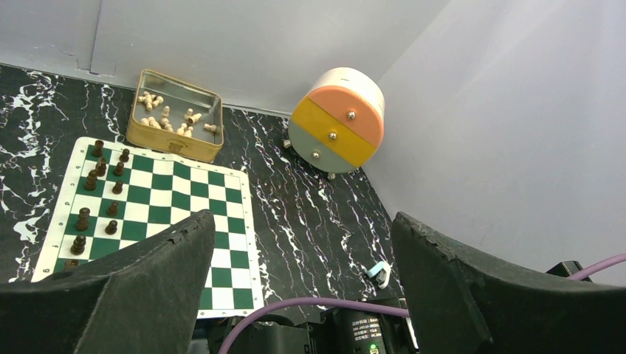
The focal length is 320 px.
Is it the small blue-white clip at (379, 271) or the spot at (195, 178) that's farther from the camera? The small blue-white clip at (379, 271)
what is distance between the spot at (379, 127) and the spot at (291, 144)
In cm, please. Approximately 23.4 centimetres
Any idea how far the small blue-white clip at (379, 271) is from the spot at (429, 147)? In cm, please. Approximately 39.4 centimetres
